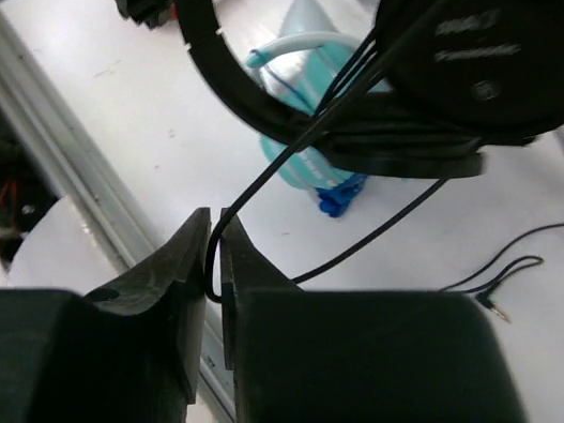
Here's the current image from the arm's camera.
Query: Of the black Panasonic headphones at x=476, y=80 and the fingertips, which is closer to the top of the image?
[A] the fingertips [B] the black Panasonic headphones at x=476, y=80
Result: B
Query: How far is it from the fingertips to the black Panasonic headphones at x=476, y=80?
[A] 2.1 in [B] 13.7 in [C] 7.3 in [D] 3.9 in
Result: D
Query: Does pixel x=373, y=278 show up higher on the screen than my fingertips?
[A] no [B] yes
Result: A
